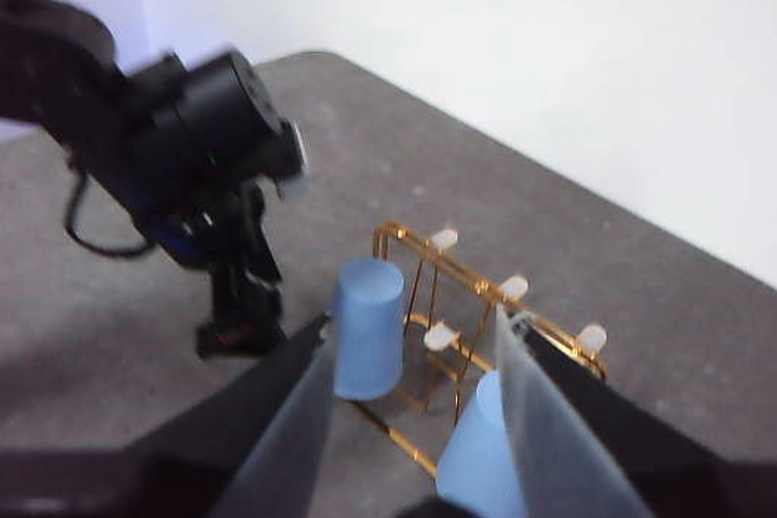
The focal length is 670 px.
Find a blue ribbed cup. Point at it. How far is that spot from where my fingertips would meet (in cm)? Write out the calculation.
Where the fingertips would meet: pixel (428, 329), depth ≈ 13.4 cm
Blue ribbed cup: pixel (369, 290), depth ≈ 54.7 cm
Forward = object depth - fingertip depth = 54.7 - 13.4 = 41.3 cm
Right of the fingertips ≈ -4.9 cm
Down from the fingertips ≈ 4.8 cm
Straight-line distance = √(forward² + right² + down²) = √(41.3² + (-4.9)² + 4.8²) = 41.9 cm
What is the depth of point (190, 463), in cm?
6.3
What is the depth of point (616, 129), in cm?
89.5
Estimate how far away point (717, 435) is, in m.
0.655
